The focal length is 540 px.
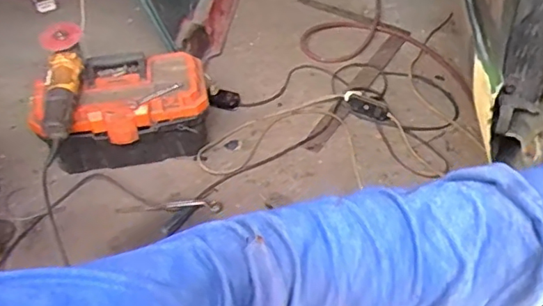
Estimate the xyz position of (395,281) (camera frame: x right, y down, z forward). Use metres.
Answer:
(0.074, 0.077, 0.320)

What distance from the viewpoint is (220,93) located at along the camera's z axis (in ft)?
4.729

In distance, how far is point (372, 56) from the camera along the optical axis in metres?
1.620

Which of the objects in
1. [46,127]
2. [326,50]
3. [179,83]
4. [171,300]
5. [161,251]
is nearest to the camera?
[171,300]

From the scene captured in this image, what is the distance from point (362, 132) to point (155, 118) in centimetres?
53.4

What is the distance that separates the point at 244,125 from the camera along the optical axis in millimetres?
1410

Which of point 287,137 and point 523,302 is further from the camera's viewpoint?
point 287,137

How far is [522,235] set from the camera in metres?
0.316

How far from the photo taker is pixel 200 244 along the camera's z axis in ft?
1.074

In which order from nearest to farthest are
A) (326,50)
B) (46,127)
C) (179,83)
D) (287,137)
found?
(46,127), (179,83), (287,137), (326,50)

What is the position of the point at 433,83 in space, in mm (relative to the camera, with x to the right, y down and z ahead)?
(473, -203, 1564)

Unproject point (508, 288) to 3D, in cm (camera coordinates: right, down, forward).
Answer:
(14.6, 8.3, 32.6)

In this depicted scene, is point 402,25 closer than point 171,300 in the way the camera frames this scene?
No

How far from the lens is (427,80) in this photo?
1567 mm

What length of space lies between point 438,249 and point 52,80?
1.054m

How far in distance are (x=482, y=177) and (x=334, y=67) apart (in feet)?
4.181

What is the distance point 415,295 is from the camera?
32.2 cm

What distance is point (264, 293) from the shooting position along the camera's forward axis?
12.31 inches

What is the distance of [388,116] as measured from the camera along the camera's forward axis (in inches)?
55.57

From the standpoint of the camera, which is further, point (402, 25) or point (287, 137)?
point (402, 25)

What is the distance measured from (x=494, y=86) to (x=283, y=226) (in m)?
0.386

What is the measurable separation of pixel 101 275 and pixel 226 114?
114.3 centimetres

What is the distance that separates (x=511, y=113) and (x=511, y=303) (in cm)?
37.4
